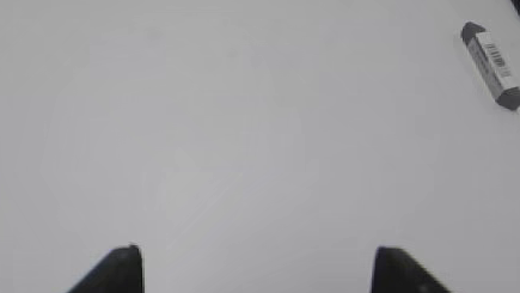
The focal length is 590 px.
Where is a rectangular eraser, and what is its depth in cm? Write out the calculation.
Position in the image: (490, 63)
Edge pixels: (468, 23), (516, 109)
Size in pixels = √((516 - 468)² + (109 - 23)²) = 98 px
Real size ≈ 6.4 cm
Distance from the camera = focal length × real size / size in pixels = 590 × 6.4 / 98 = 38.5 cm
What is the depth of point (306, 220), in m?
0.343
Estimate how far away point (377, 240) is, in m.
0.339
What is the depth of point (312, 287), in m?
0.326
